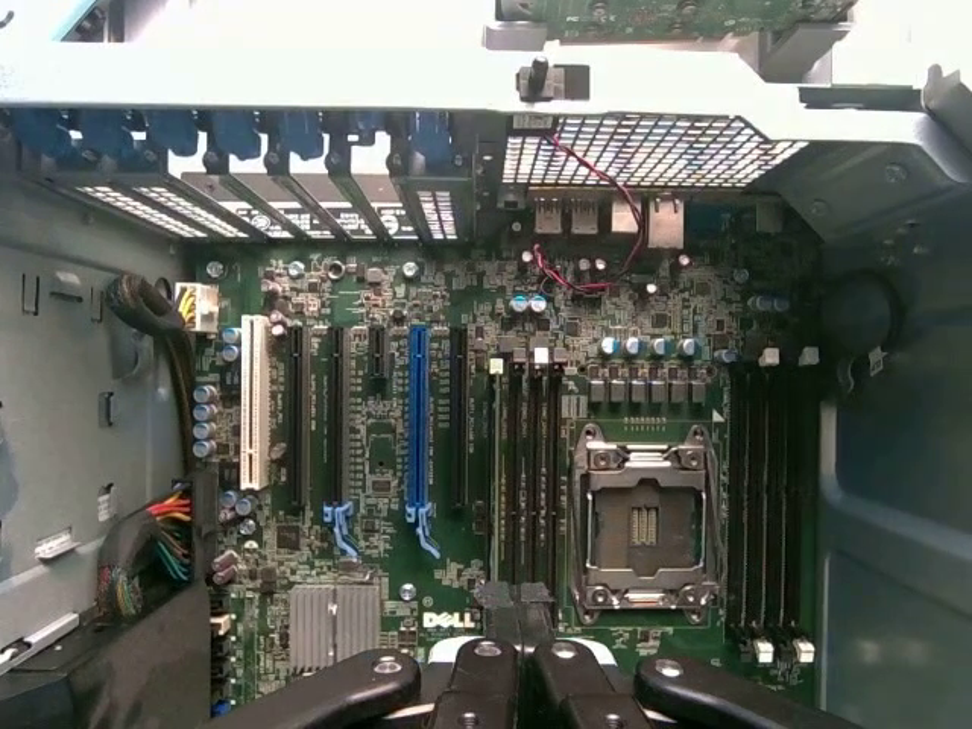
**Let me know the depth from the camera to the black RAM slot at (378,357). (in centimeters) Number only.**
30.0

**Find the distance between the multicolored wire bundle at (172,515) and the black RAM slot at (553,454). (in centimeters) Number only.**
18.3

